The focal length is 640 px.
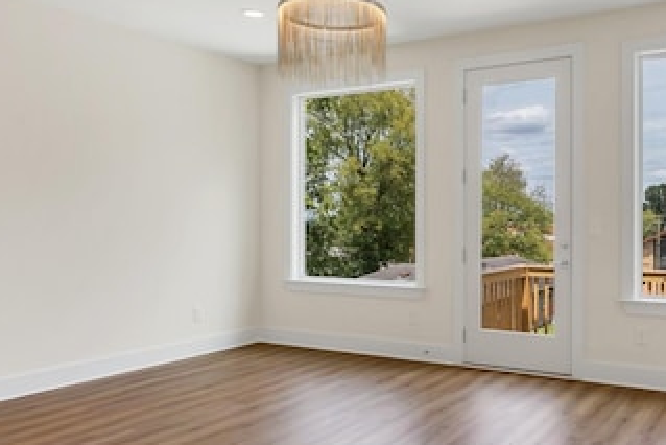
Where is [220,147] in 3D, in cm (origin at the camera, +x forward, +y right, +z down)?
(605, -96, -68)

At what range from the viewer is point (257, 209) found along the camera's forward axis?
21.2 ft

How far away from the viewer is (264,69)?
6.37 metres

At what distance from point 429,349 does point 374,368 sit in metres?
0.50

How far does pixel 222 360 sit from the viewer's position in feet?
18.5

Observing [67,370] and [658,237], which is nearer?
[658,237]

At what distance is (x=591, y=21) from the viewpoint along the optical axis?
14.5 ft

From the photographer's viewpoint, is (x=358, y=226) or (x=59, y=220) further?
(x=358, y=226)

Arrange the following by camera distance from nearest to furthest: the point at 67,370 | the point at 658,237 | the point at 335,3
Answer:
the point at 335,3
the point at 658,237
the point at 67,370

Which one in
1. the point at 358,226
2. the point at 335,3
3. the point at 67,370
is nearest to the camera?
the point at 335,3

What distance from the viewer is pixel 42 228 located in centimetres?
485

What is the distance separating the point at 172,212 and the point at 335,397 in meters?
2.28

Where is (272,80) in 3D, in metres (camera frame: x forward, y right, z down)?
(6.32, -0.53, -1.35)

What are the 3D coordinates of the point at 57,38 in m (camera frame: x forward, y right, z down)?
(4.90, -1.87, -1.29)

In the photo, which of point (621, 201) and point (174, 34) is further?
point (174, 34)

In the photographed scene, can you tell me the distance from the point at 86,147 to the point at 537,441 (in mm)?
3772

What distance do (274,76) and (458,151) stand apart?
6.86 feet

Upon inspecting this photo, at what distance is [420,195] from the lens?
5313mm

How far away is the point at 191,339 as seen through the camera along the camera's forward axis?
5838mm

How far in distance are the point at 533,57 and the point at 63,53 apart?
338 cm

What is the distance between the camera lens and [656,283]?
13.8 ft

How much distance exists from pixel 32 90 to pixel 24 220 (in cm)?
88

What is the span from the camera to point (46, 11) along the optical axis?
484 centimetres
